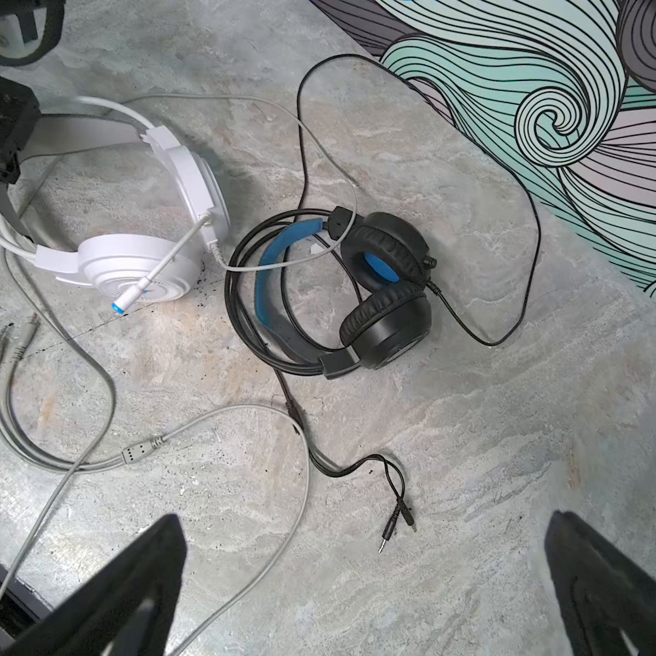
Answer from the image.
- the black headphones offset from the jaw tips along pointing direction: 307 mm
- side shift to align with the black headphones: 29 mm to the right
